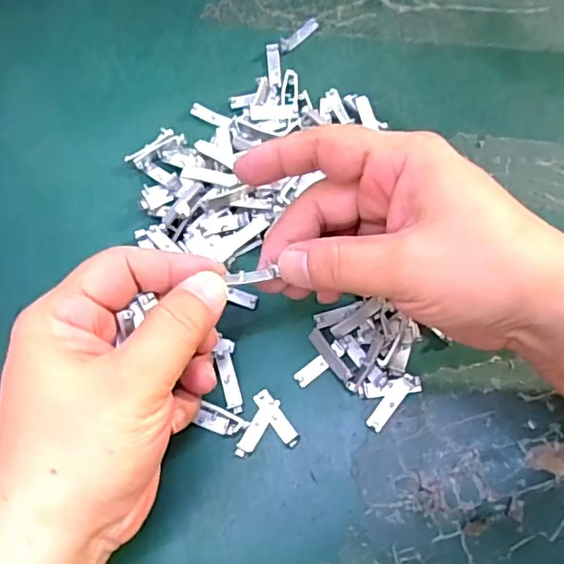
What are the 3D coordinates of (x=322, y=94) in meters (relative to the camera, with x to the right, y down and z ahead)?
(0.023, -0.106, 0.335)

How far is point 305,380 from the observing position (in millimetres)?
274

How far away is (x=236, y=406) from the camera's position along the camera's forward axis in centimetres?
26.9

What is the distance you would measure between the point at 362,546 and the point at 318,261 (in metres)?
0.124

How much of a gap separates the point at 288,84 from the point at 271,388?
0.563 feet

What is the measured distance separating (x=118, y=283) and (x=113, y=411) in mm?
53

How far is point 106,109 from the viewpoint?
0.336 meters

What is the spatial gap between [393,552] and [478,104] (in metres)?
0.238

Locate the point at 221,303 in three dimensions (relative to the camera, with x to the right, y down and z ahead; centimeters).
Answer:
(-2.3, 0.8, 22.1)

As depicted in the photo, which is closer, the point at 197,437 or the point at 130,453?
the point at 130,453

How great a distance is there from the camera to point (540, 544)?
24.8 centimetres

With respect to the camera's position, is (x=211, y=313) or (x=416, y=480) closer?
(x=211, y=313)

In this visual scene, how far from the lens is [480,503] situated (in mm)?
254

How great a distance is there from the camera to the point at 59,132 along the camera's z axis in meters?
0.332

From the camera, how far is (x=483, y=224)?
19.9cm

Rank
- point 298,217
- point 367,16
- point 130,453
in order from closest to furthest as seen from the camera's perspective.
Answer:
1. point 130,453
2. point 298,217
3. point 367,16

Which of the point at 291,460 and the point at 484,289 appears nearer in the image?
the point at 484,289

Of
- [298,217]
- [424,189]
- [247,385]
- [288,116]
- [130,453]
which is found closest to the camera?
[130,453]

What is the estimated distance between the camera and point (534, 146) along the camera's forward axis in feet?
1.054

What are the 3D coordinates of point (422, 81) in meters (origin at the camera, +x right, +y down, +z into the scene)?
(0.081, -0.115, 0.339)

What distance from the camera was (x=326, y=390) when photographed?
27.4 cm

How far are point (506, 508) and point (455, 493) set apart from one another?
0.022m
